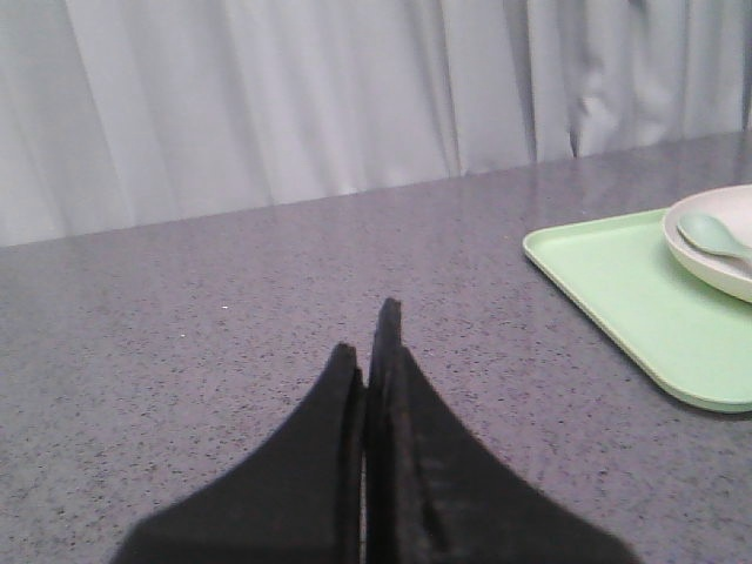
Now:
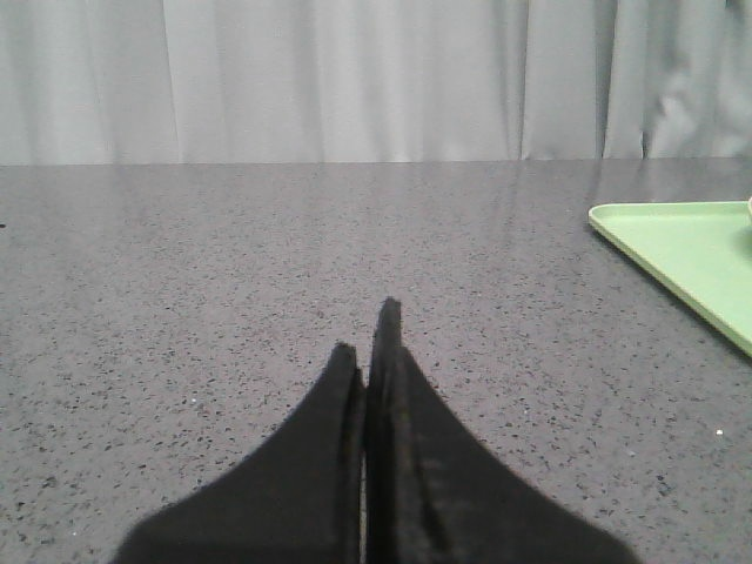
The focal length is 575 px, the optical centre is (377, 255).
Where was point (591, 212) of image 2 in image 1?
[524, 241]
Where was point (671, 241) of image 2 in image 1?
[597, 262]
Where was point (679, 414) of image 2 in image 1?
[603, 467]
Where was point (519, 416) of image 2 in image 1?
hidden
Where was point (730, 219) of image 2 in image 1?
[652, 228]
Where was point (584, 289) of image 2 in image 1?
[521, 333]
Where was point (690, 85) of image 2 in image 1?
[607, 83]
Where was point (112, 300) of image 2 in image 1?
[86, 412]
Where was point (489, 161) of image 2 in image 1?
[430, 179]
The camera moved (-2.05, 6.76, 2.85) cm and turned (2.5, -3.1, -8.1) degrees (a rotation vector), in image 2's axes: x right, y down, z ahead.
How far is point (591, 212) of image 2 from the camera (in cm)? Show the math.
Same point in image 1: (524, 241)
Lens distortion: small
Without the rotation = (524, 241) rotated by (-2.5, 3.1, 8.1) degrees = (556, 289)
Disparity in y = 289 − 212 = 77 px
Pixels from centre = 289 − 255 = 34 px
Depth = (focal length × move down − pixels from centre × move ahead) / disparity = (575 × 6.76 − 34 × 2.85) / 77 = (3887 − 96.9) / 77 = 3790.1 / 77 = 49.2 cm
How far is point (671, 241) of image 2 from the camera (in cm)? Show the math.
Same point in image 1: (597, 262)
Lens distortion: small
Without the rotation = (597, 262) rotated by (-2.5, 3.1, 8.1) degrees = (629, 321)
Disparity in y = 321 − 241 = 80 px
Pixels from centre = 321 − 255 = 66 px
Depth = (focal length × move down − pixels from centre × move ahead) / disparity = (575 × 6.76 − 66 × 2.85) / 80 = (3887 − 188.1) / 80 = 3698.9 / 80 = 46.2 cm
